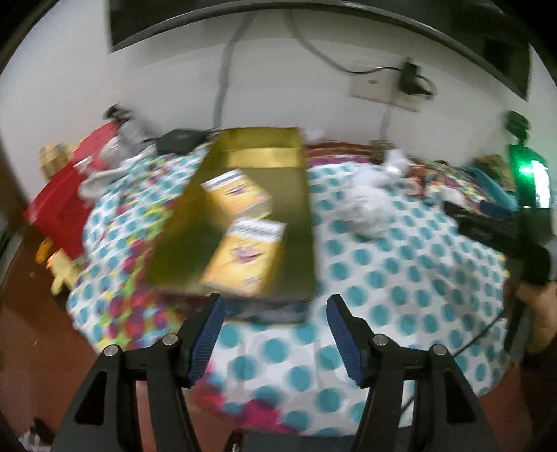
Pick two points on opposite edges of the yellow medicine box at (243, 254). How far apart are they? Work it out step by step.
Real span ≈ 6.1 cm
Opposite edges: (219, 242), (273, 269)
Apparent span = √((273 - 219)² + (269 - 242)²) = 60 px
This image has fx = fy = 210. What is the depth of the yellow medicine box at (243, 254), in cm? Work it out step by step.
Distance from the camera = focal length · real span / apparent span = 210 · 6.1 / 60 = 21.4 cm
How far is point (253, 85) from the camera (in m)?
0.380
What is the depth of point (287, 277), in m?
0.227
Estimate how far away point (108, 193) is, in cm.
32.4
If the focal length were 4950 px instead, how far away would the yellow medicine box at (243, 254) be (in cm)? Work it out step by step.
Distance from the camera = focal length · real span / apparent span = 4950 · 6.1 / 60 = 503.2 cm
